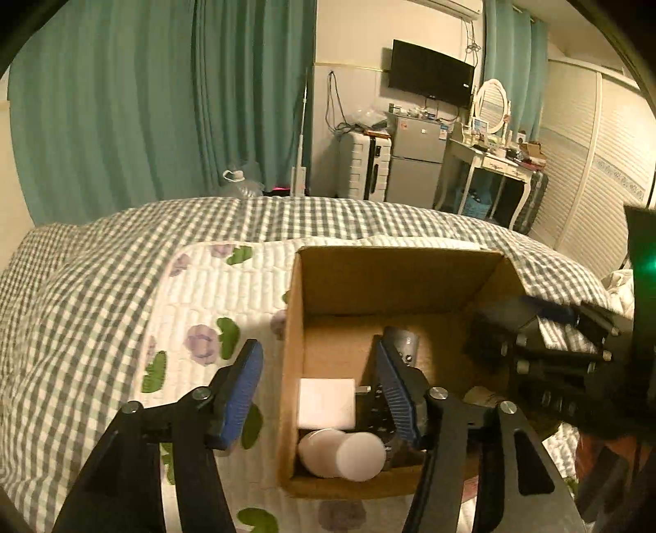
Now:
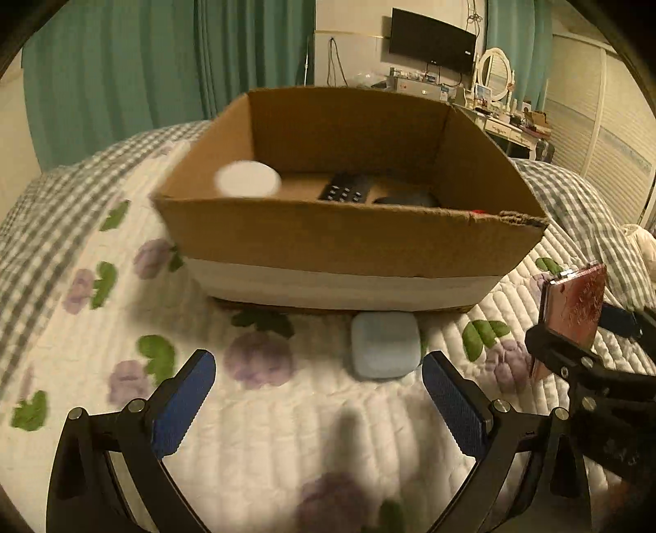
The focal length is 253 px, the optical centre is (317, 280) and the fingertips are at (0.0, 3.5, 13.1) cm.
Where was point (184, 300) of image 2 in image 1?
[264, 476]
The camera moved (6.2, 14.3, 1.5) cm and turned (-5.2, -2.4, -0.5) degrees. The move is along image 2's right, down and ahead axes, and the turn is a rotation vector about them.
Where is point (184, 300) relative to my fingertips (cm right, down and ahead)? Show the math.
Same point in image 1: (264, 476)
Lens distortion: too large to triangulate
Depth ≈ 17.4 cm
Right of the camera ≈ -10.2 cm
Down from the camera ≈ 1.5 cm
Offset = (right, down, depth) - fingertips = (-10.2, 1.5, 17.4) - (0.0, 3.5, 13.1) = (-10.2, -2.0, 4.3) cm
Between the fingers? no
